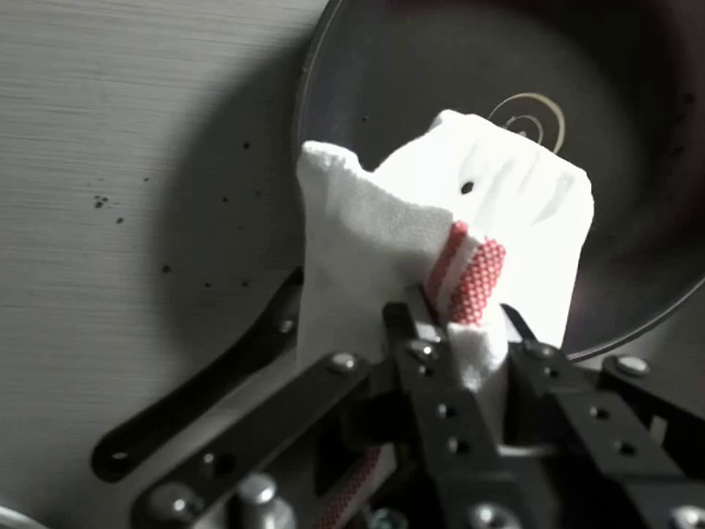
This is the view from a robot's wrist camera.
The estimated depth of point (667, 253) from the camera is 38.2 centimetres.
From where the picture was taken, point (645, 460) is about 8.7 centimetres away.
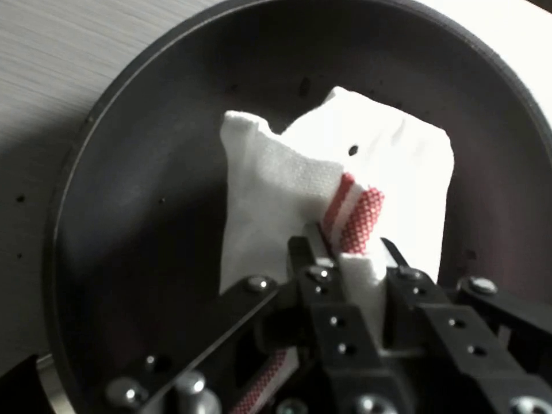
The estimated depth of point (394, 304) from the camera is 12.4 centimetres.
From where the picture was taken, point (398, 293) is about 12.2 centimetres away.
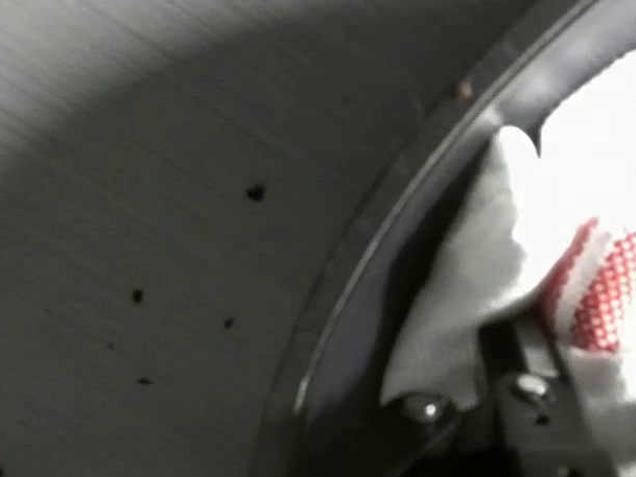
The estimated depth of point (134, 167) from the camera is 18.7 centimetres.
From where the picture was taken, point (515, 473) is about 9.9 centimetres away.
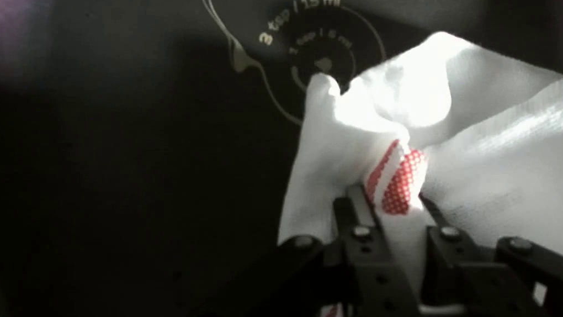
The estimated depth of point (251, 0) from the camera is 18.3 centimetres.
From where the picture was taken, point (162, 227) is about 18.0 centimetres away.
